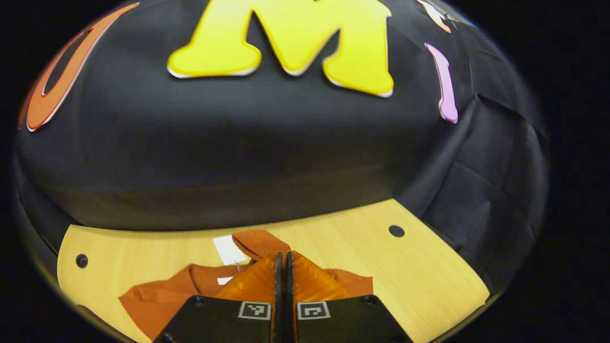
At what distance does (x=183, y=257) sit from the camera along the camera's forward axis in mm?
248

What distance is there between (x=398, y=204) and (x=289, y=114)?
0.52 meters

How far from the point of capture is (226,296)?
66 millimetres

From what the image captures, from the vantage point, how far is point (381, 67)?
9.81 inches

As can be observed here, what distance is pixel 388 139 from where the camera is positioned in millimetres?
336

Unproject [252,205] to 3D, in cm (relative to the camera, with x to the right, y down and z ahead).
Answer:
(-9.4, 7.0, 31.3)

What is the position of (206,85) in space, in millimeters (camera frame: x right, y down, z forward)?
(-112, -119, 168)

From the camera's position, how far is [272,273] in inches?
3.90

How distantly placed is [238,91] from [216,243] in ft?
1.02

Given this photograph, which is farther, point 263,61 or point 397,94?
point 397,94

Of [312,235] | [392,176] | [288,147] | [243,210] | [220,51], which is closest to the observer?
[220,51]

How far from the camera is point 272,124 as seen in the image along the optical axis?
0.751 feet

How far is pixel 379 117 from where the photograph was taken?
29.6 centimetres

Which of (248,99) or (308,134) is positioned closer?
(248,99)

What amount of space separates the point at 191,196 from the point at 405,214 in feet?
1.91

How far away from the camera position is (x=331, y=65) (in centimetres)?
21.8

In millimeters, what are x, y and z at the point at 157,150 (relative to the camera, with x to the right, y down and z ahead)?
(-190, -36, 176)

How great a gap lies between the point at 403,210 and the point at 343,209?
0.25m

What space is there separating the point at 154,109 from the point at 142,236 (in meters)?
0.32

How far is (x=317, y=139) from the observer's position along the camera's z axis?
10.71 inches

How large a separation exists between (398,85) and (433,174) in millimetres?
464

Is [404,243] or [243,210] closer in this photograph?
[243,210]

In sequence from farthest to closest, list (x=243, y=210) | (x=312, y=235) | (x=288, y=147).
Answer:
(x=312, y=235) > (x=243, y=210) > (x=288, y=147)
